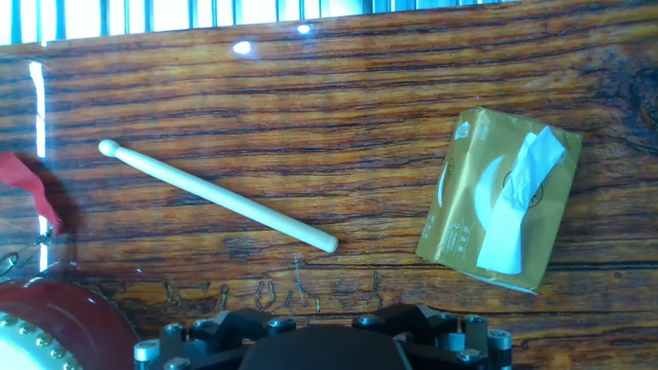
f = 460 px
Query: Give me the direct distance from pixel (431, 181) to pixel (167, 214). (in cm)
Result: 24.2
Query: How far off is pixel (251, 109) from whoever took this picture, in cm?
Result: 42.3
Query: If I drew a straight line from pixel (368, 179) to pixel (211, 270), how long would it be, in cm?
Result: 16.6
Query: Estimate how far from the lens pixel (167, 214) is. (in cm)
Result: 42.2
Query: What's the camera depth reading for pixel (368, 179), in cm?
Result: 42.5
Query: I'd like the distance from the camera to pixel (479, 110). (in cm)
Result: 37.7
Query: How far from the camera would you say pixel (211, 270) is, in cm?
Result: 42.3
